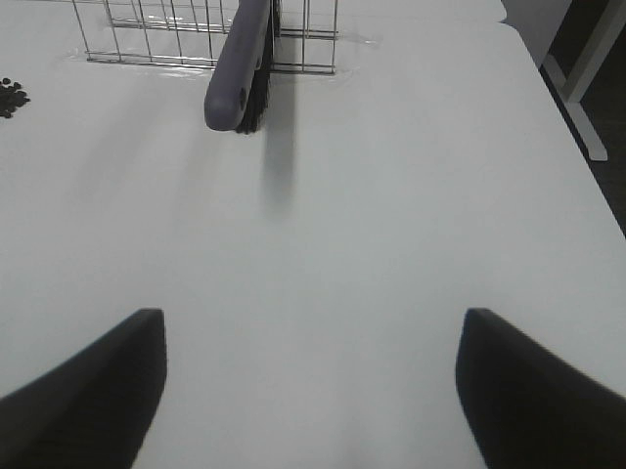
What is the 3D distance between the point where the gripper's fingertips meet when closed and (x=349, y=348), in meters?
0.252

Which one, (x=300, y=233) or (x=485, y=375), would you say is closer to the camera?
(x=485, y=375)

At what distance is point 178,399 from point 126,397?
260mm

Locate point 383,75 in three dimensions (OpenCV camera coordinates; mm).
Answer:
(84, -169, 585)

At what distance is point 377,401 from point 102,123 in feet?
1.252

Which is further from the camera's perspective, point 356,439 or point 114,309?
point 114,309

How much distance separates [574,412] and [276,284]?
327 millimetres

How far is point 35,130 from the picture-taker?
1.622 ft

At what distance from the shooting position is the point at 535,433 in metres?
0.086

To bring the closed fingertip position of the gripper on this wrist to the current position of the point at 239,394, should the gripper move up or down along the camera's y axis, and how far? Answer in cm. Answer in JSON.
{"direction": "down", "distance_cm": 9.0}

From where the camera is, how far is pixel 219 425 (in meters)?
0.325

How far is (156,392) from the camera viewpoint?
11.2cm

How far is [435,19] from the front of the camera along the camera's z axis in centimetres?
67.2

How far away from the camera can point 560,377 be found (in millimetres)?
86

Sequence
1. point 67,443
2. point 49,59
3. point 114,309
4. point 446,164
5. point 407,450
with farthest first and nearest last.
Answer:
point 49,59 > point 446,164 > point 114,309 > point 407,450 > point 67,443

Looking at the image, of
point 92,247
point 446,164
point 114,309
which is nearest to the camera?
point 114,309

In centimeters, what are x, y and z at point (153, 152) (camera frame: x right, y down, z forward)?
(-15.7, -6.4, 48.3)

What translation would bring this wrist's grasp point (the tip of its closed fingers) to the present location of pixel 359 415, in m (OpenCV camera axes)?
(0.031, 0.103, 0.212)

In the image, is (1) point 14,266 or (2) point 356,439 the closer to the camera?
(2) point 356,439

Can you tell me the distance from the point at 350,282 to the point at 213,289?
0.110 metres

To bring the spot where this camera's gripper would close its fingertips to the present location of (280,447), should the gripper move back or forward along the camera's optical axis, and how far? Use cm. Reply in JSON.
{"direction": "forward", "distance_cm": 19.7}

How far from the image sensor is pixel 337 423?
1.078 feet

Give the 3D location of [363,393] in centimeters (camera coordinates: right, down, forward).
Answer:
(3.5, 12.2, 34.2)

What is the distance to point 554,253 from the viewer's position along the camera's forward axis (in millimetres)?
427

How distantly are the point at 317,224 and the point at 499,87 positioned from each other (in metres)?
0.304

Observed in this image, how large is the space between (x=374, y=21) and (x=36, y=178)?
455 mm

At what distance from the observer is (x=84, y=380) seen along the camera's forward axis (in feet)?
0.272
